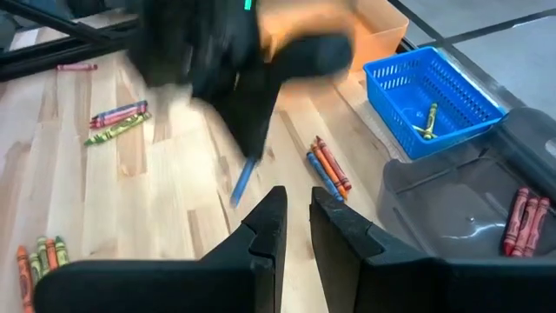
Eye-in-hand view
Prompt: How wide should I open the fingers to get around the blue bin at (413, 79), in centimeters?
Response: 11.8

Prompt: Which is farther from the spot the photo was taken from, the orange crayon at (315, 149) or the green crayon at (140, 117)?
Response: green crayon

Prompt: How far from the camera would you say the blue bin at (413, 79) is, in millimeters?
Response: 438

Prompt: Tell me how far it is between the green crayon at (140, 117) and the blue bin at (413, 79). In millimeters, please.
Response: 437

